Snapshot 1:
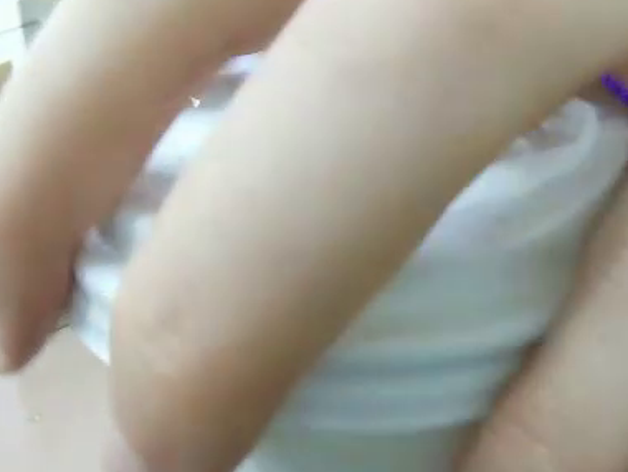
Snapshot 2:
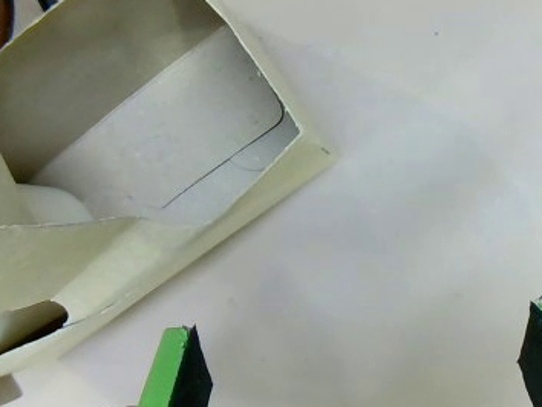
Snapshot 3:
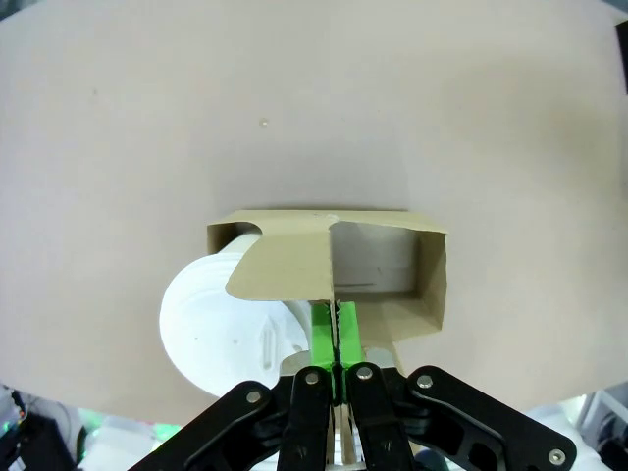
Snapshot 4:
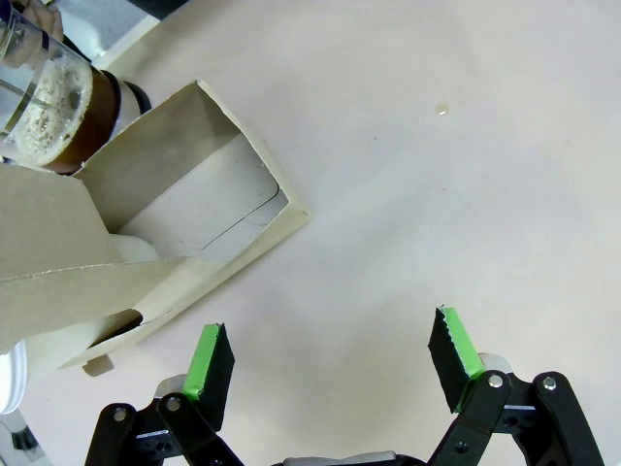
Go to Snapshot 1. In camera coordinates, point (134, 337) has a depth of 2.2 in.
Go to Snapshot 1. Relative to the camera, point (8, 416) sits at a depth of 14.5 in.
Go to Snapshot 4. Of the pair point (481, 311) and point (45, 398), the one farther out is point (45, 398).
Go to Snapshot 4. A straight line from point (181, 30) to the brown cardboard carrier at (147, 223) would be 7.2 in long.
